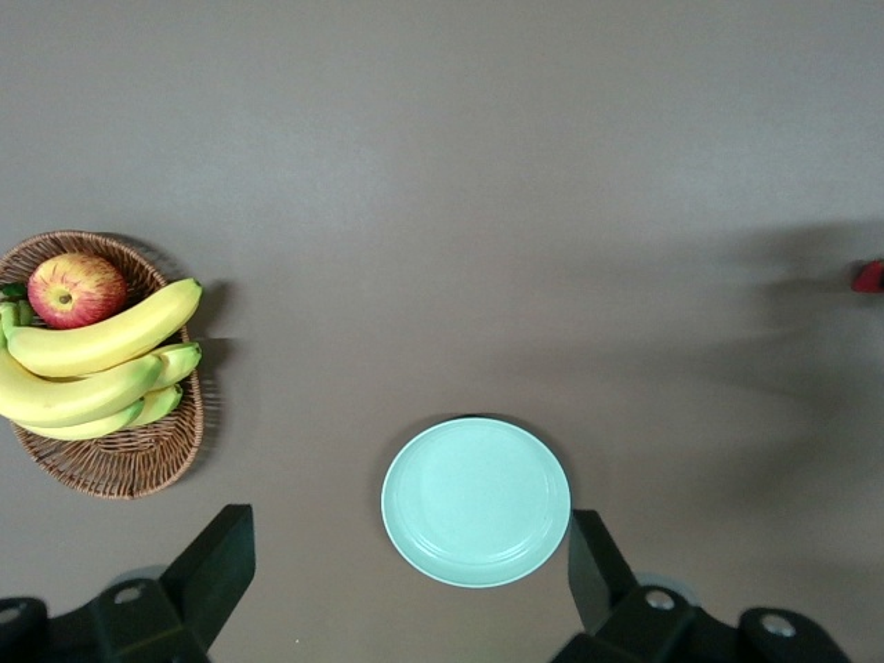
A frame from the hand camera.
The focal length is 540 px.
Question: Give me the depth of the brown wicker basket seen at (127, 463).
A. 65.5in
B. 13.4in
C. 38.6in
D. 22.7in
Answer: D

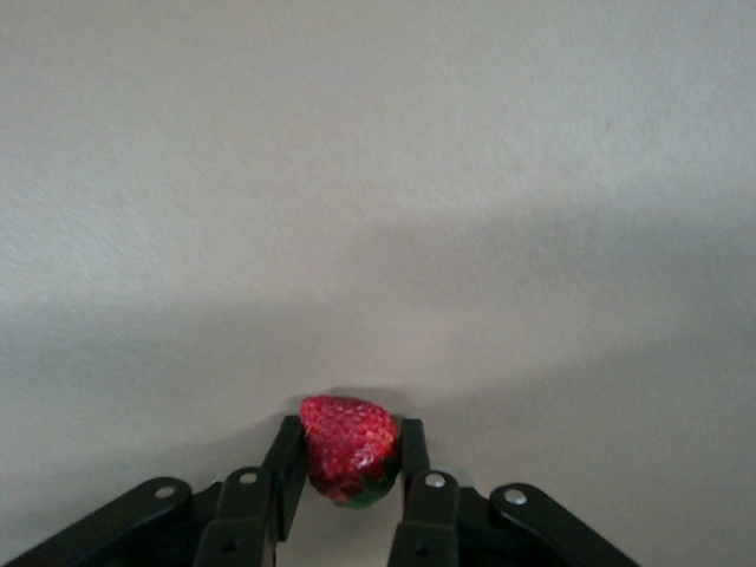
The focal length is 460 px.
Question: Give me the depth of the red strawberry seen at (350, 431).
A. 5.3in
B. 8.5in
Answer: A

